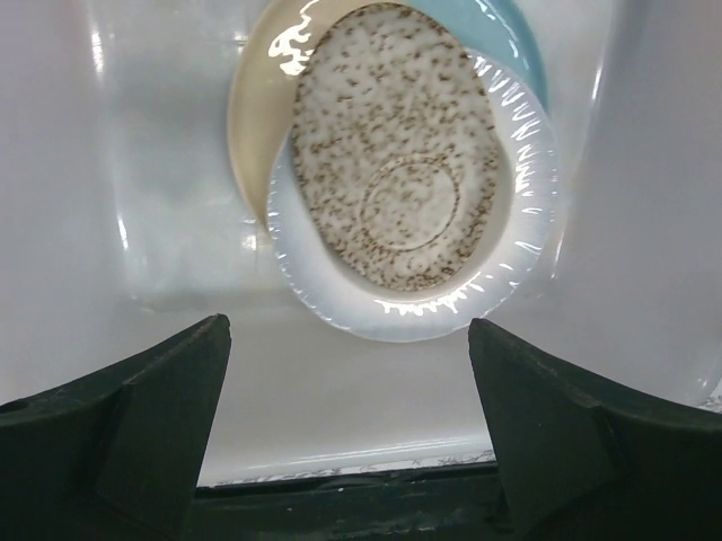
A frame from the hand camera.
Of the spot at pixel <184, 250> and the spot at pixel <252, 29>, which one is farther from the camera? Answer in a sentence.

The more distant is the spot at pixel <184, 250>.

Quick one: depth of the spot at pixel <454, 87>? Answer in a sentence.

Its depth is about 0.236 m.

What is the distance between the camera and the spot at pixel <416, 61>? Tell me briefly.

About 0.224 m from the camera.

